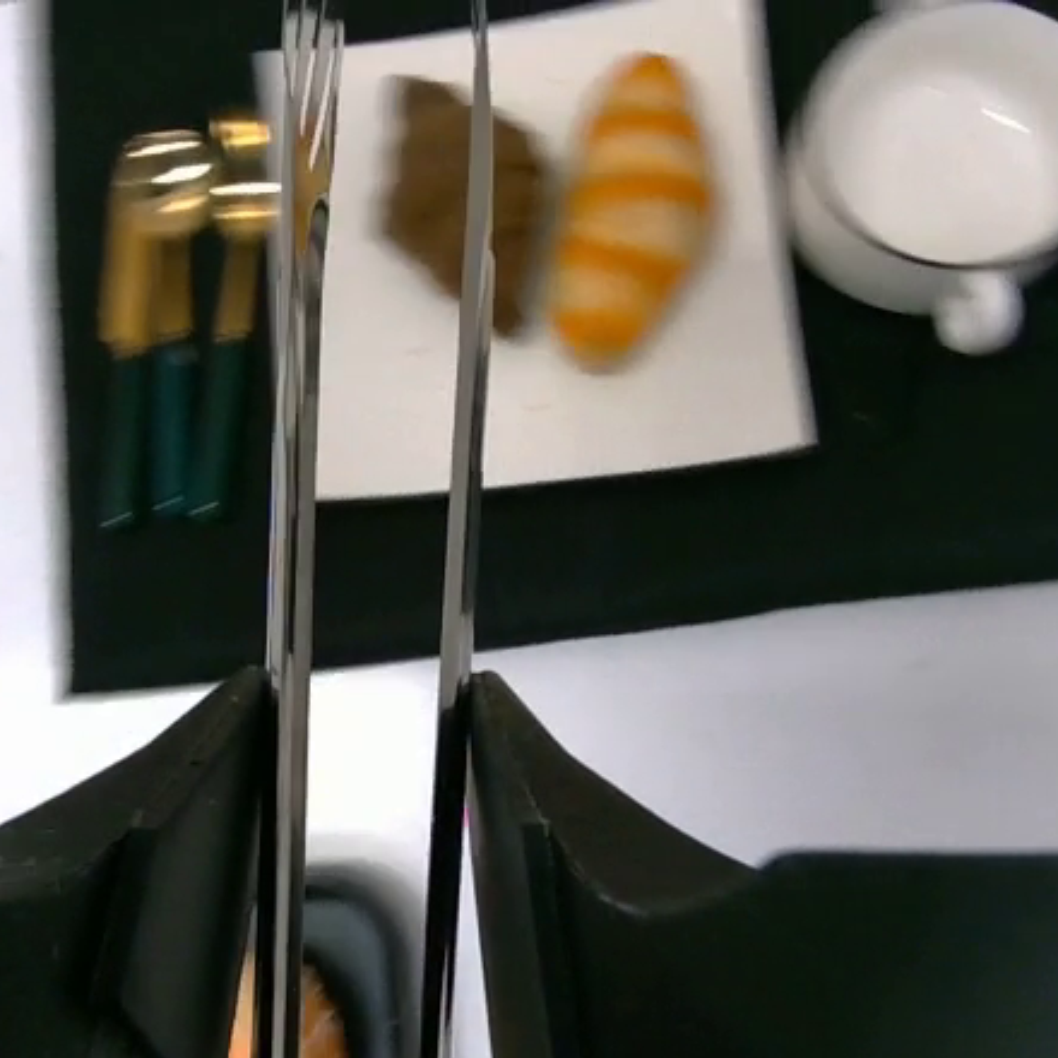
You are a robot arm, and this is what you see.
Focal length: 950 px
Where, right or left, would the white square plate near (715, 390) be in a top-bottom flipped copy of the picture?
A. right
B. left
A
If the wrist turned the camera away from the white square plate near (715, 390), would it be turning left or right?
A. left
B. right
A
